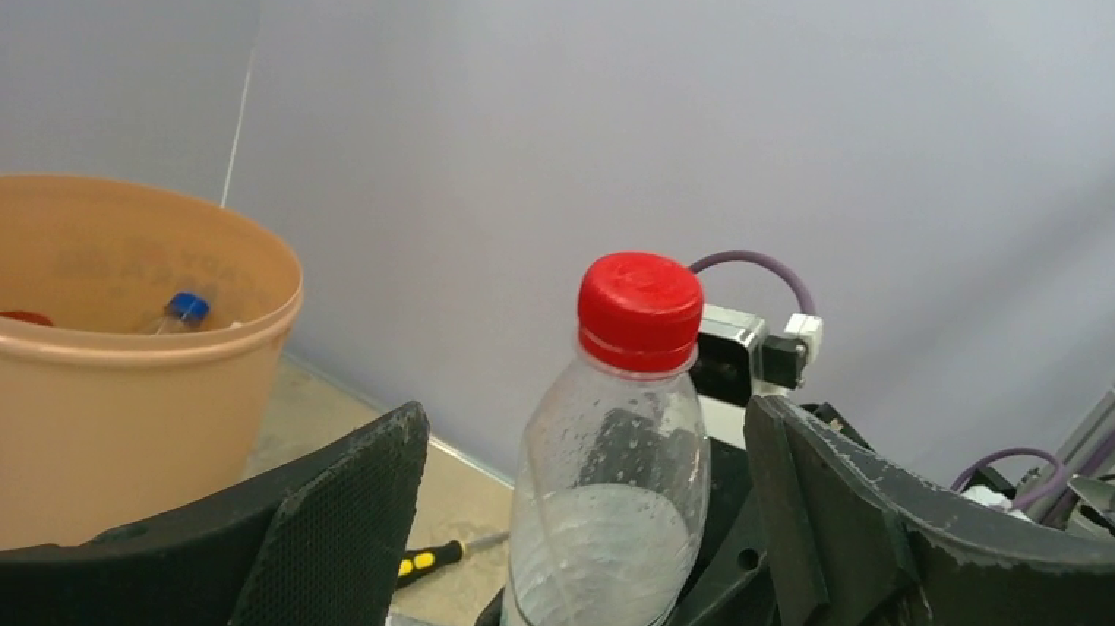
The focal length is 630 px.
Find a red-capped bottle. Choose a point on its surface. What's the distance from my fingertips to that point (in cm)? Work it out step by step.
Where the fingertips would meet: pixel (597, 407), depth ≈ 14.8 cm
Red-capped bottle: pixel (613, 468), depth ≈ 16.7 cm
Forward = object depth − fingertip depth = 16.7 − 14.8 = 1.9 cm
Right of the fingertips ≈ 0.3 cm
Down from the fingertips ≈ 1.9 cm
Total distance = √(forward² + right² + down²) = √(1.9² + 0.3² + 1.9²) = 2.7 cm
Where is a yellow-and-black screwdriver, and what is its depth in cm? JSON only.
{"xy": [428, 559], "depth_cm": 59.6}
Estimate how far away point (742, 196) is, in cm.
65.8
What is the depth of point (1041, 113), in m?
0.570
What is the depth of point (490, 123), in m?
0.704
